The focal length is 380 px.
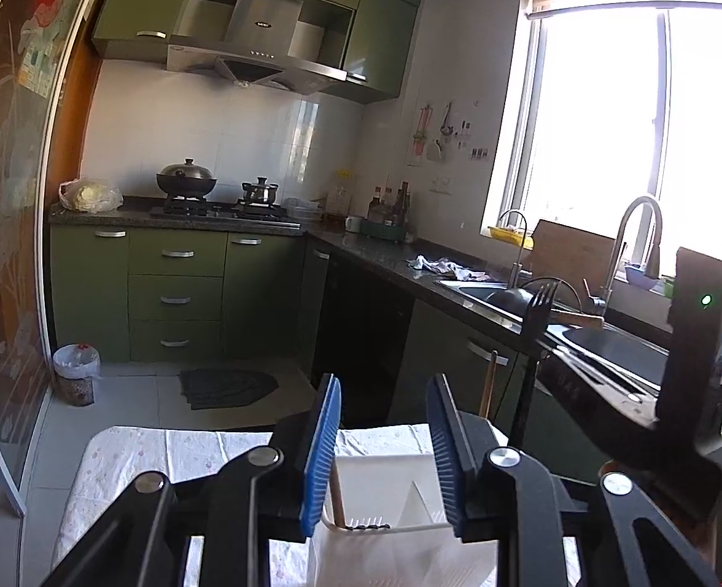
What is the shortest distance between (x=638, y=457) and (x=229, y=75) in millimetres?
2200

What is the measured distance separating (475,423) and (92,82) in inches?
92.86

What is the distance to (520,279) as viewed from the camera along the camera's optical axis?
4.256 ft

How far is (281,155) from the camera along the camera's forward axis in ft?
7.25

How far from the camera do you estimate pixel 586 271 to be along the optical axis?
1136 mm

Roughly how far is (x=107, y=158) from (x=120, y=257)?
0.74 metres

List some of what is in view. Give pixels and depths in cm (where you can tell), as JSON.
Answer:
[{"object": "flowered tablecloth", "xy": [139, 462]}, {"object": "glass sliding door", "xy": [10, 198]}, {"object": "white utensil caddy", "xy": [403, 573], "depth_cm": 19.1}, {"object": "wooden chopstick", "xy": [335, 496]}]

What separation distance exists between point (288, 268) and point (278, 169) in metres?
0.75

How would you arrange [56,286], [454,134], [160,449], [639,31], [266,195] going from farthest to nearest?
[266,195]
[454,134]
[56,286]
[639,31]
[160,449]

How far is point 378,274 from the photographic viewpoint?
1.31m

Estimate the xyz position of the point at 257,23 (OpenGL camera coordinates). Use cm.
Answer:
(-56.6, 141.8, -156.5)

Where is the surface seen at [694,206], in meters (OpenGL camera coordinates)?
(1.148, 0.305, -0.903)

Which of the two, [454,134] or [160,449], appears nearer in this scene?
[160,449]

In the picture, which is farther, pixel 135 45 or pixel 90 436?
pixel 135 45

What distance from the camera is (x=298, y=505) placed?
0.07 meters

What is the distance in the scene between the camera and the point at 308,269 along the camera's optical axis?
72.63 inches

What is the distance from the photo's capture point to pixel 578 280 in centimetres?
113.9

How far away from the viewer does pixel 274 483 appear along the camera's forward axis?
7.5cm
